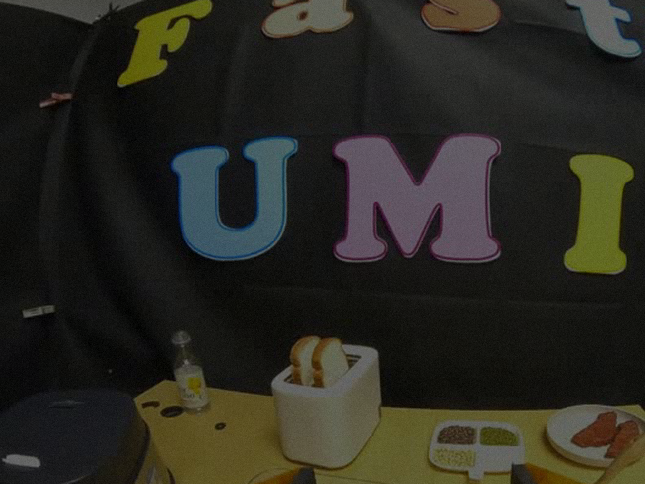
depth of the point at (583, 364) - 71.6 centimetres
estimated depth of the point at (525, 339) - 75.0 centimetres
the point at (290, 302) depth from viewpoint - 86.8 centimetres
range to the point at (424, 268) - 80.2 centimetres
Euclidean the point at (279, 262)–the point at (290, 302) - 10.5 centimetres
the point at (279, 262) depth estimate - 87.3 centimetres
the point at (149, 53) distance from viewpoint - 95.1 centimetres
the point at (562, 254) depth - 73.7 centimetres
